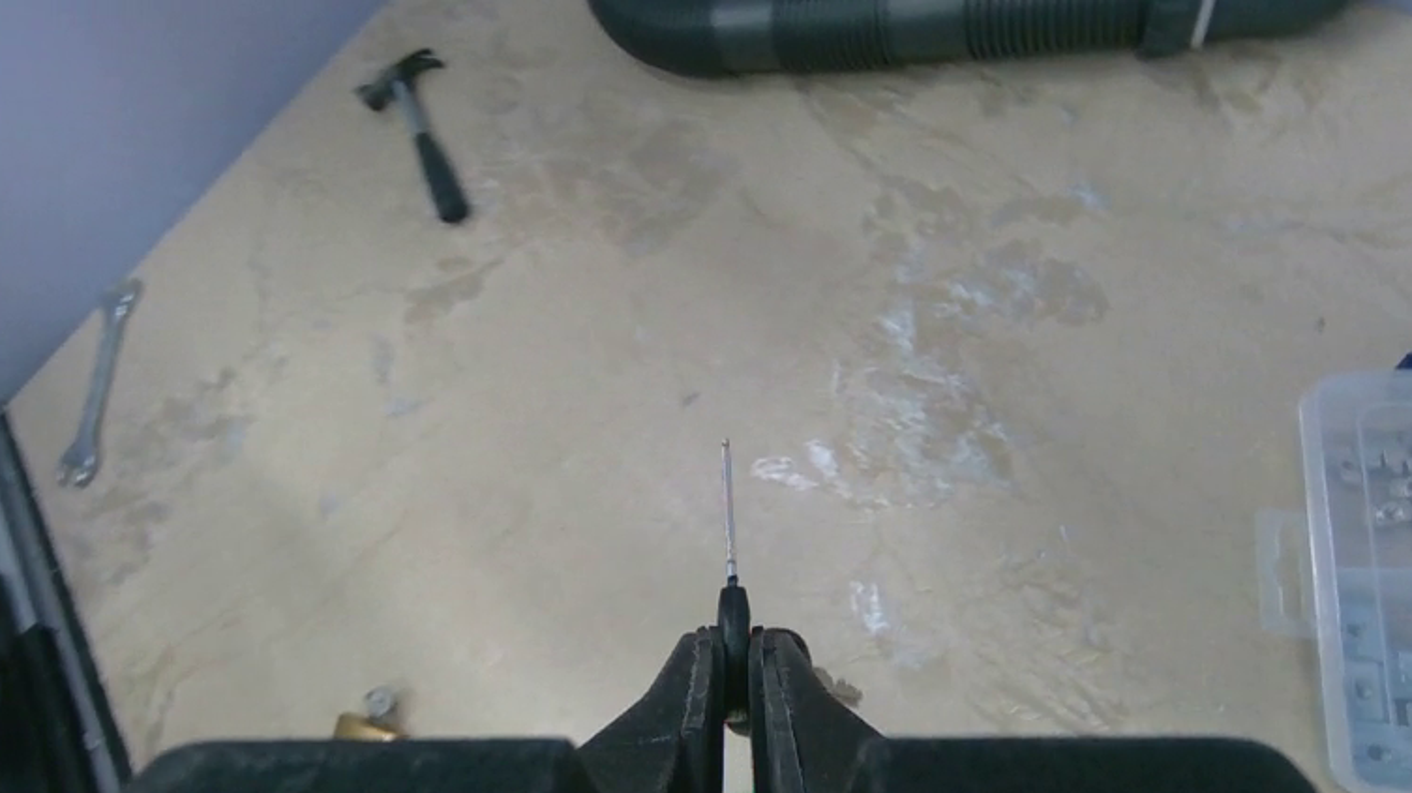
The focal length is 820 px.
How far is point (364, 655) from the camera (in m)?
0.428
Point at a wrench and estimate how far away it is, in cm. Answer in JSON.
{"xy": [83, 458], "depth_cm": 57.0}
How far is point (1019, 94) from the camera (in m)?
0.402
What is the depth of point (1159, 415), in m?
0.328
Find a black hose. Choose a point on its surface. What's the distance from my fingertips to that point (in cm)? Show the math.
Where the fingertips would meet: at (738, 660), depth: about 14.6 cm
Black hose: at (728, 47), depth: about 44.4 cm
Forward = object depth - fingertip depth = 44.4 - 14.6 = 29.8 cm
Right of the fingertips: about -1.0 cm
Down from the fingertips: about -26.2 cm
Total distance = sqrt(forward^2 + right^2 + down^2) = sqrt(29.8^2 + (-1.0)^2 + (-26.2)^2) = 39.7 cm
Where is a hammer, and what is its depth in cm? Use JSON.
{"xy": [390, 85], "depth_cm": 57.8}
